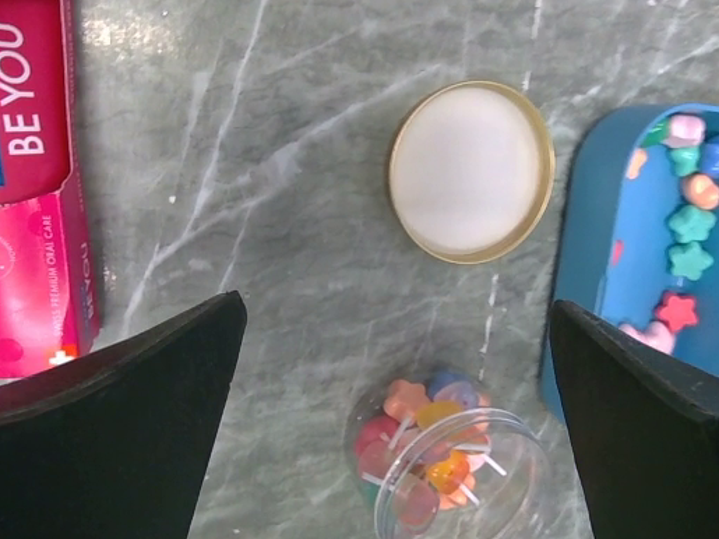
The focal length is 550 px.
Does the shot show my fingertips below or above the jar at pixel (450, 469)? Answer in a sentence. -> The fingertips appear above the jar at pixel (450, 469) in the shot.
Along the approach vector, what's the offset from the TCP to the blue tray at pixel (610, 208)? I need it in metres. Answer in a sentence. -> Along the tool axis, the blue tray at pixel (610, 208) sits beyond the tool tip by 0.094 metres.
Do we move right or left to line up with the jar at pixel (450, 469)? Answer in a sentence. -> Relative to the gripper, the jar at pixel (450, 469) is on the right.
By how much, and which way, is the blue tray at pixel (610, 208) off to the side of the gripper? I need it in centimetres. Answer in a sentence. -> The left-right offset of the blue tray at pixel (610, 208) with respect to the end effector is 9.5 centimetres right.
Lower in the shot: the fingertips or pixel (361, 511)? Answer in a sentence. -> Pixel (361, 511) is lower in the shot.
